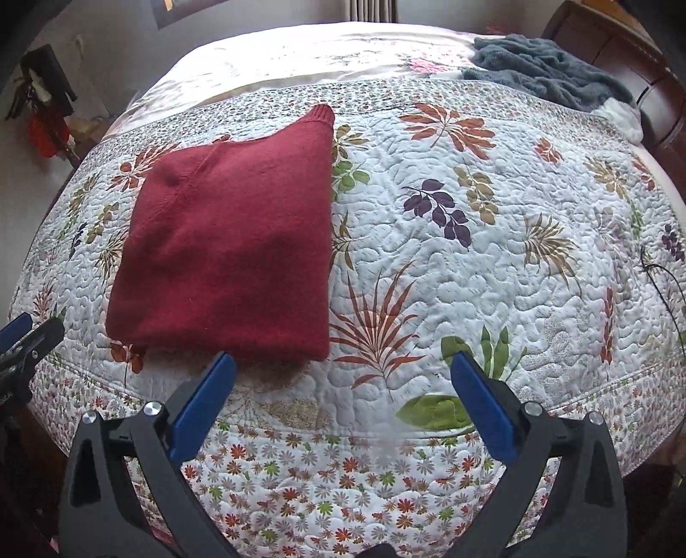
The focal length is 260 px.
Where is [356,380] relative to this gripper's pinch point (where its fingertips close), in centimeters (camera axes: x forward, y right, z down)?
(9.1, 1.0, 4.9)

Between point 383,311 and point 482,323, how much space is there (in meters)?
0.10

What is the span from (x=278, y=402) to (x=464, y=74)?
2.476 ft

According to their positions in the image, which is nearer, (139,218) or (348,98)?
(139,218)

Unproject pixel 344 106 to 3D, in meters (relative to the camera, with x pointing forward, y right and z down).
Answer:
(0.430, 0.000, -0.339)

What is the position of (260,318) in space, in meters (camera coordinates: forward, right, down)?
(0.199, -0.065, 0.028)

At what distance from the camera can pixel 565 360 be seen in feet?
0.63

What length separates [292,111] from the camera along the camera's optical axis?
428mm

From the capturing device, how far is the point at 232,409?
0.681 feet

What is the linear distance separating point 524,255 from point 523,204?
0.08m

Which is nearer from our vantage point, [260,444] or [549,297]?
[260,444]

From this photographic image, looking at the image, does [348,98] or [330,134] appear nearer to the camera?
[330,134]

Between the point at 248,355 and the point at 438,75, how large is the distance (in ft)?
2.28

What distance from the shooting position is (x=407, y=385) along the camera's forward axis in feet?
0.68

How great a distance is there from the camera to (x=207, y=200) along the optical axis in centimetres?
24.3

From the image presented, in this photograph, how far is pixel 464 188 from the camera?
28.3 cm

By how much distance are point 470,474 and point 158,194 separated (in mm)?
422

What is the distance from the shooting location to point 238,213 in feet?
0.75

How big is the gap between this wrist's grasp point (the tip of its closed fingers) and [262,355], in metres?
0.10

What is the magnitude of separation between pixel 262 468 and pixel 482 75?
0.80 metres

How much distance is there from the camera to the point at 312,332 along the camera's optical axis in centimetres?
19.4

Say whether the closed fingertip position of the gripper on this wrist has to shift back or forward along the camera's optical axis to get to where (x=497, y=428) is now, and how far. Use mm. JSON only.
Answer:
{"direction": "back", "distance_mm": 61}

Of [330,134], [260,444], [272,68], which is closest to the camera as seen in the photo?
[260,444]

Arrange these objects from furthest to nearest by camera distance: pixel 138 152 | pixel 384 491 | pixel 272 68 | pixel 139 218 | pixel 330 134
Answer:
pixel 272 68 > pixel 138 152 > pixel 330 134 > pixel 139 218 > pixel 384 491

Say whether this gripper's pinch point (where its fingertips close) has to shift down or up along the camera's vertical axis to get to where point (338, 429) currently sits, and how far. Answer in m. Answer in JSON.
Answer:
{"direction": "down", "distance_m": 0.089}

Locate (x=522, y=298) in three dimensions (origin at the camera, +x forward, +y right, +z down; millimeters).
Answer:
(234, 189, 16)

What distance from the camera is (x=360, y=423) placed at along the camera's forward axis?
0.662 feet
